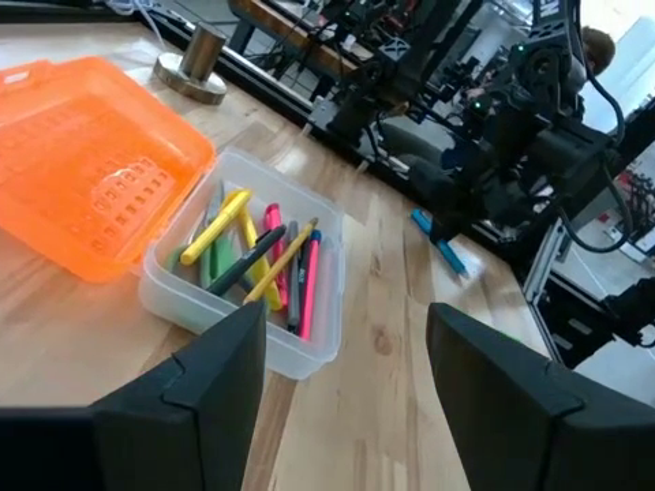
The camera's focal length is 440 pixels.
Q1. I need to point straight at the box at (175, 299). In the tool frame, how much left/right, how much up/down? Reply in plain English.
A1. The sideways and vertical offset from the gripper's axis to the box at (175, 299) is 8.9 centimeters to the left and 5.7 centimeters down.

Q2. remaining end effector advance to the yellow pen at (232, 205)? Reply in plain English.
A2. The gripper's remaining advance to be level with the yellow pen at (232, 205) is 26.6 centimeters.

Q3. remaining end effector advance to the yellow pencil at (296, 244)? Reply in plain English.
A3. The gripper's remaining advance to be level with the yellow pencil at (296, 244) is 26.8 centimeters.

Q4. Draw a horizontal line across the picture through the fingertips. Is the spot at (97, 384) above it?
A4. No.

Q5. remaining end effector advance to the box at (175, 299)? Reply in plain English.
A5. The gripper's remaining advance to be level with the box at (175, 299) is 13.0 centimeters.

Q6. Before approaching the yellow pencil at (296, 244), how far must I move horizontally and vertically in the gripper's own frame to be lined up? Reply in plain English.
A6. The in-plane displacement from the gripper axis to the yellow pencil at (296, 244) amounts to 2.5 centimeters to the left and 7.2 centimeters down.

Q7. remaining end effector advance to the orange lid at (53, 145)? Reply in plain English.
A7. The gripper's remaining advance to be level with the orange lid at (53, 145) is 23.9 centimeters.

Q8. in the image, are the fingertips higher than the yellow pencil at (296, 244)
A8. No.

